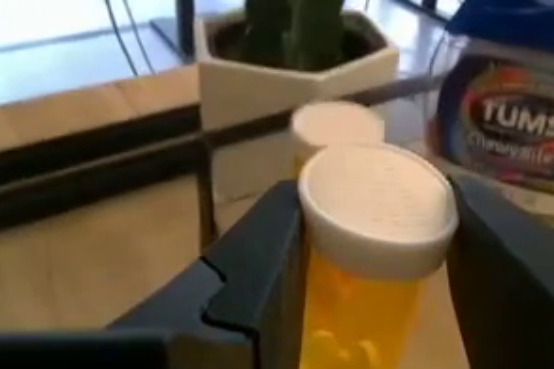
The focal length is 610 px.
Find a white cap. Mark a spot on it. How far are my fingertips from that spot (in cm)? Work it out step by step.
Where the fingertips would meet: pixel (380, 202), depth: about 10.9 cm
White cap: pixel (377, 200), depth: about 9.3 cm
Ahead = object depth - fingertip depth = 9.3 - 10.9 = -1.6 cm
Right of the fingertips: about -0.2 cm
Down from the fingertips: about -0.3 cm
Distance = sqrt(ahead^2 + right^2 + down^2) = sqrt((-1.6)^2 + (-0.2)^2 + (-0.3)^2) = 1.6 cm
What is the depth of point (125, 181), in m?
0.48
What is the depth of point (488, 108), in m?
0.22
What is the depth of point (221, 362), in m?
0.05
